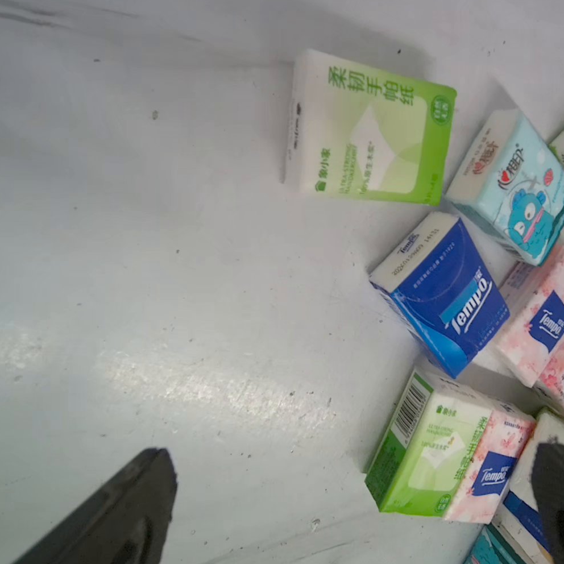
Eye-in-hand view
distance from fingertips to the pink packet located at (477, 500)	208 millimetres
